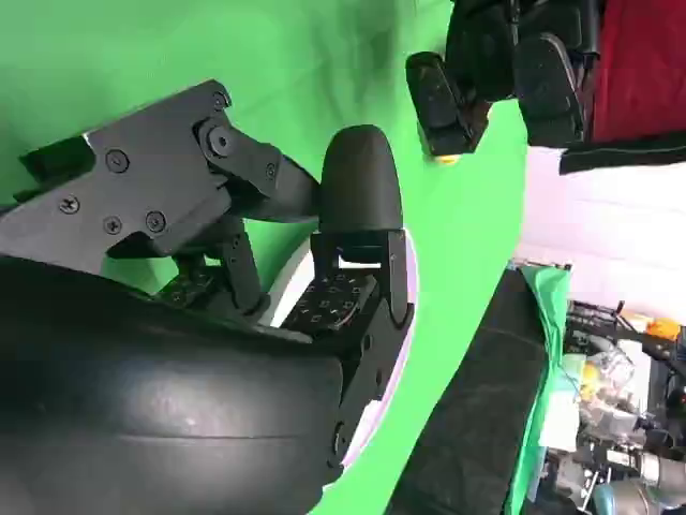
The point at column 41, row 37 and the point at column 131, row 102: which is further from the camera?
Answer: point at column 131, row 102
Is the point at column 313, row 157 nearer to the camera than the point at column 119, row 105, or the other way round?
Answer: point at column 119, row 105
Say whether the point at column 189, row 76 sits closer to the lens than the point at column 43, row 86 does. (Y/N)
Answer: N
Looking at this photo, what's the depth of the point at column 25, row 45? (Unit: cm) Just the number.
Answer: 11.6
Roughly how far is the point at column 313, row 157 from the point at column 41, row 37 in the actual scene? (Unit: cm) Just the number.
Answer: 12.7
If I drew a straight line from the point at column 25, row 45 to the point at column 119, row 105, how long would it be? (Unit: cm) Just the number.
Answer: 2.9
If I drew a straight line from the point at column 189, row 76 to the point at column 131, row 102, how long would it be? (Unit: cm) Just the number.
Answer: 2.6
